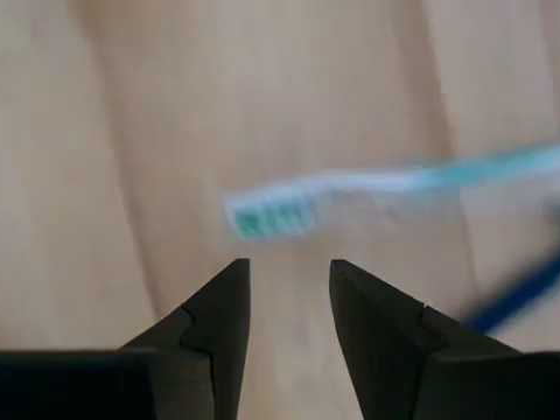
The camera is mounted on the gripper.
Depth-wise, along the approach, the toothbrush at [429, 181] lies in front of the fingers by 5.7 centimetres.
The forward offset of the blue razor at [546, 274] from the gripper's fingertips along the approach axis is 4.7 centimetres.
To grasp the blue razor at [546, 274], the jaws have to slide right.
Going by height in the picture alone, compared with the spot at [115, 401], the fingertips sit higher.
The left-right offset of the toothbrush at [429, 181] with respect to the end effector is 6.2 centimetres right.
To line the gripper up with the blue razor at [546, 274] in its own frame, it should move 11.5 centimetres right and 2.5 centimetres down.
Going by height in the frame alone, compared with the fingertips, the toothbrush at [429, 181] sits higher.
